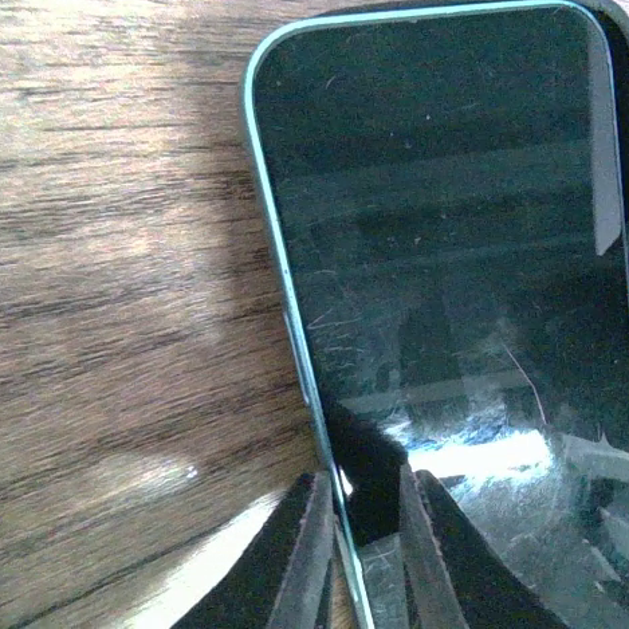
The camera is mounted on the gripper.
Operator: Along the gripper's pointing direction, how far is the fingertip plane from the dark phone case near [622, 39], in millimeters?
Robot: 37
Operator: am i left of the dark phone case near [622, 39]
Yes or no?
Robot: yes
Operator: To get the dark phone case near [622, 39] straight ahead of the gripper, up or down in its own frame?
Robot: up
